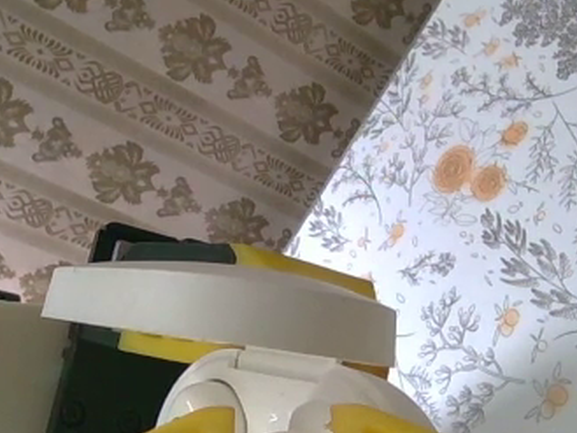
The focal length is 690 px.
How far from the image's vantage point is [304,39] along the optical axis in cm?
68.2

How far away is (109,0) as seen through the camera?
60.4 centimetres

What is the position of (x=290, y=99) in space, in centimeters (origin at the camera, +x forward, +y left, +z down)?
(70.2, -0.1, -12.1)

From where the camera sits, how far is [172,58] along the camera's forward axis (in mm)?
644

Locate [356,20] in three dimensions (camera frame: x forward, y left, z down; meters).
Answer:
(0.692, -0.070, -0.201)

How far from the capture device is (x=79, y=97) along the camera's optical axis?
62.9cm

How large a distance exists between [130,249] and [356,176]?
459mm

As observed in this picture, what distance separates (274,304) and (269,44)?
0.61 metres

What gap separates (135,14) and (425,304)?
36.4 cm

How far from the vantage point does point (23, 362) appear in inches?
6.95

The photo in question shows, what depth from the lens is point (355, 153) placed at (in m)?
0.64

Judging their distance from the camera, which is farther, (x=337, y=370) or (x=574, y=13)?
(x=574, y=13)

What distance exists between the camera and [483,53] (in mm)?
547

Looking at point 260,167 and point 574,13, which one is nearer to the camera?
point 574,13

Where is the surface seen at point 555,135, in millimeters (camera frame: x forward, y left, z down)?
(454, -177, -54)

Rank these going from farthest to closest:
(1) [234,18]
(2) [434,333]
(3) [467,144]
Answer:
(1) [234,18] > (3) [467,144] > (2) [434,333]

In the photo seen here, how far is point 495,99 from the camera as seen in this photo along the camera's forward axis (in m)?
0.52

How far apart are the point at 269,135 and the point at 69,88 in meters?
0.20

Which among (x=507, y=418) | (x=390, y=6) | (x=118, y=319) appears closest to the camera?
(x=118, y=319)

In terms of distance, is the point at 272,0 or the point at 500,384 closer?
the point at 500,384

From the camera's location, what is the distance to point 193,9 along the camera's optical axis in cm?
63.3

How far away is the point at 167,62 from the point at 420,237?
0.968ft

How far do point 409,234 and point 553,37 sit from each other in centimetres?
17.8
